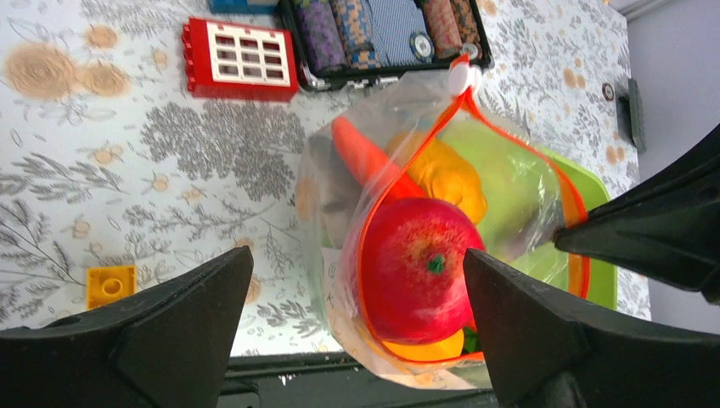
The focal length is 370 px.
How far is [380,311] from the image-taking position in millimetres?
165

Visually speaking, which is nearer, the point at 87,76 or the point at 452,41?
the point at 87,76

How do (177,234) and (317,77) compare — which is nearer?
(177,234)

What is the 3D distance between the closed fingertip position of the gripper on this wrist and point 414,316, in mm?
42

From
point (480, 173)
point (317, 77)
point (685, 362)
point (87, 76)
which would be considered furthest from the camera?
point (317, 77)

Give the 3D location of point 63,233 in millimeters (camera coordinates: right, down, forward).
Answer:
(-235, 20, 284)

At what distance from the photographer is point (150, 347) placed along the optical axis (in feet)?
0.253

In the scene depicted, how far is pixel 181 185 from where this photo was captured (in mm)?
331

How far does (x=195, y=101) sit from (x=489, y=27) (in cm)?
47.6

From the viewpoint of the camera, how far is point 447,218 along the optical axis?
172mm

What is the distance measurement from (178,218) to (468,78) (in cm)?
27.2

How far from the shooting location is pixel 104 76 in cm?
31.1

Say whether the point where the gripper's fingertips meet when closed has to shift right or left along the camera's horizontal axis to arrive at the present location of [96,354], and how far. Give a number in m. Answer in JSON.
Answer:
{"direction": "left", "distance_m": 0.043}

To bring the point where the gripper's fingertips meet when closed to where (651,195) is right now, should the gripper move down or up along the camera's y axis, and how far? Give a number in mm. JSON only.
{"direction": "up", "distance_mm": 26}

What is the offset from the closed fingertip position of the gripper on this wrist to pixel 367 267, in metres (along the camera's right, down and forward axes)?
(0.005, 0.008, 0.017)

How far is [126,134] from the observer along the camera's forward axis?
0.314 metres

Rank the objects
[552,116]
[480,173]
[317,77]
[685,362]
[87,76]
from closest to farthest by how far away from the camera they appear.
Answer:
[685,362]
[480,173]
[87,76]
[317,77]
[552,116]

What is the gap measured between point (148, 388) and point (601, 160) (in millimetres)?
825

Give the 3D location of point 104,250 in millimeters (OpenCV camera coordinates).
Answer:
(-211, 35, 296)

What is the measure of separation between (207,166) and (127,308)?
287mm

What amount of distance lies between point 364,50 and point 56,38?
0.276m

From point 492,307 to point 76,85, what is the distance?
14.17 inches

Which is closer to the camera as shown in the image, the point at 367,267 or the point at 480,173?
the point at 367,267

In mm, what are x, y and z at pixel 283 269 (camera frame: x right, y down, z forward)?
(-79, 62, 368)

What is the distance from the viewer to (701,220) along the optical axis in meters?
0.196

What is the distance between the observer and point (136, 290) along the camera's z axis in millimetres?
302

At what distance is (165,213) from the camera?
0.322m
